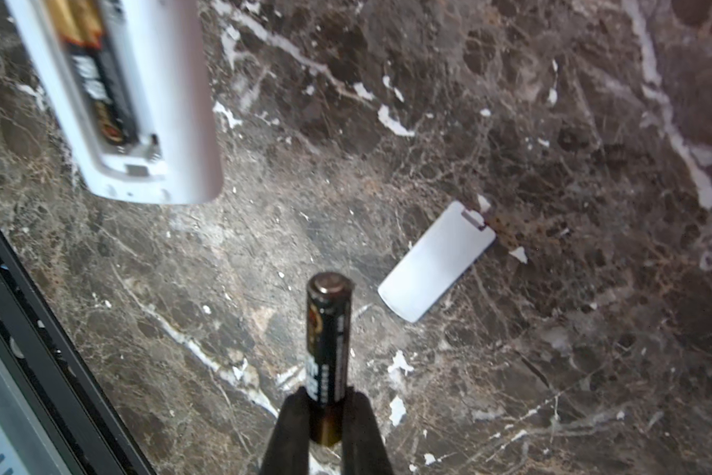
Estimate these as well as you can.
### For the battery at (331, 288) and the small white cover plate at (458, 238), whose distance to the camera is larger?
The small white cover plate

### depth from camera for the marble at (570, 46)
Roughly 16.1 cm

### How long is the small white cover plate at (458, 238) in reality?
Roughly 6.2 cm

